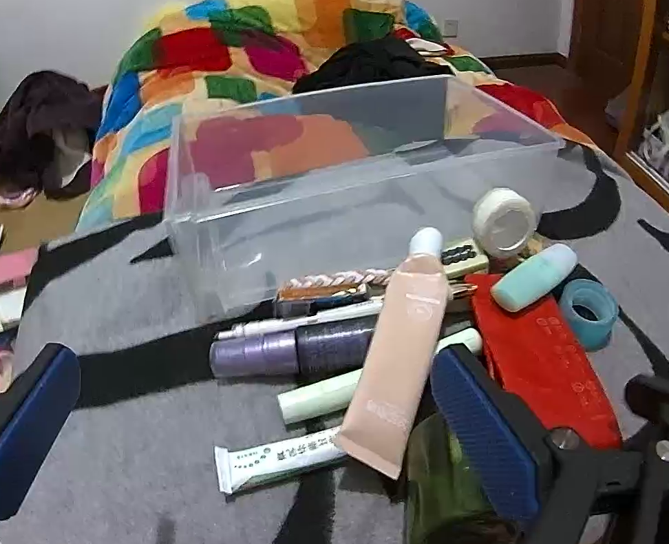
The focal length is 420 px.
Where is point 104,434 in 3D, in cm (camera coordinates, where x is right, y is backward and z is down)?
(-11.3, -18.4, 8.8)

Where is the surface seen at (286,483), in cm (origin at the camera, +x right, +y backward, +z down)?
(-1.7, -17.1, 9.4)

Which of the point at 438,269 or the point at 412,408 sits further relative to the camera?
the point at 438,269

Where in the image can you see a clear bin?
(366,189)

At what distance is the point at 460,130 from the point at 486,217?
16.6 cm

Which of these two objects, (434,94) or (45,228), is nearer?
(434,94)

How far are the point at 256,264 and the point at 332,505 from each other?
13.6cm

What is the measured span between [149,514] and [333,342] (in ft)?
0.394

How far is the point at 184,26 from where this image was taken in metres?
0.752

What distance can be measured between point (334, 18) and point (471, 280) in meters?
0.835

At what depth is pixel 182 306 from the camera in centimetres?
25.3

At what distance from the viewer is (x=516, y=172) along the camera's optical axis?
0.826 feet

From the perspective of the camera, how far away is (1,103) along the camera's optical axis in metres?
1.317

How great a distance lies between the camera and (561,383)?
17.1cm

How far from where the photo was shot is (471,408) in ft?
0.303

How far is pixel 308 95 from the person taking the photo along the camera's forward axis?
334mm

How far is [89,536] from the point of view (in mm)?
141

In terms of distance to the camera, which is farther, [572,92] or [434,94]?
[572,92]
